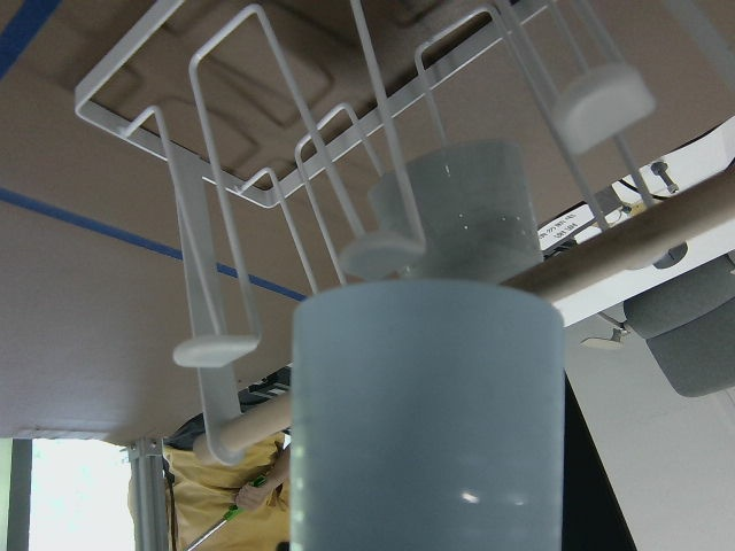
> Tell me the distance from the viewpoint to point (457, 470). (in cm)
It's about 10.4 centimeters away.
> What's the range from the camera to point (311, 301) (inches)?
Estimated at 4.9 inches.
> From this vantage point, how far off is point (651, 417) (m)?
Approximately 2.101 meters.
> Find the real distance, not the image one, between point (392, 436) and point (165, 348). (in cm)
Around 45.7 centimeters, point to point.
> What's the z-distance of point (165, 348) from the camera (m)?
About 0.514 meters.
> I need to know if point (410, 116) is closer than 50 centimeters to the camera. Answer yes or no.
Yes.
